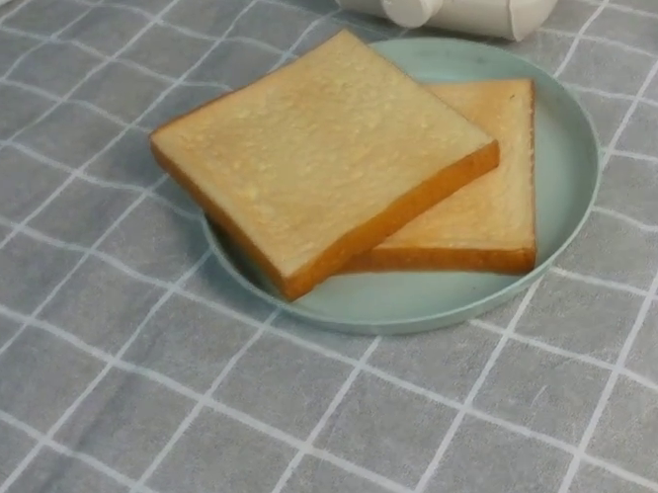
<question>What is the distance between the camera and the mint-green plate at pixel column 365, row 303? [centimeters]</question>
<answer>around 38.3 centimeters</answer>
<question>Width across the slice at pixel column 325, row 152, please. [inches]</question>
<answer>around 4.6 inches</answer>
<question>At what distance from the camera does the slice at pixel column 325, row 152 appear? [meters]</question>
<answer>around 0.399 meters</answer>
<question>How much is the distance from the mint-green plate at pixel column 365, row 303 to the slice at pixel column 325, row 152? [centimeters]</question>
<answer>around 7.0 centimeters</answer>
